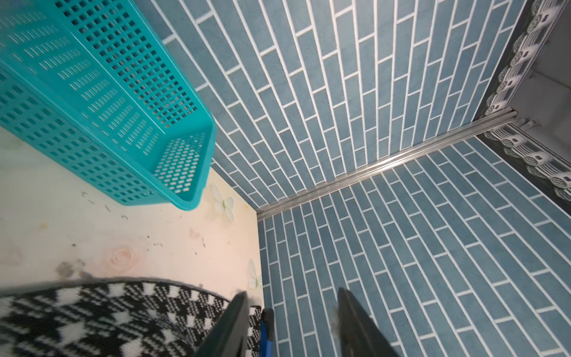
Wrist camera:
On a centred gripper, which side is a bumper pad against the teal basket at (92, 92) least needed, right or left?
Right.
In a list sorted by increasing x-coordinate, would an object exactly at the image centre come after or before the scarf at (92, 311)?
After.
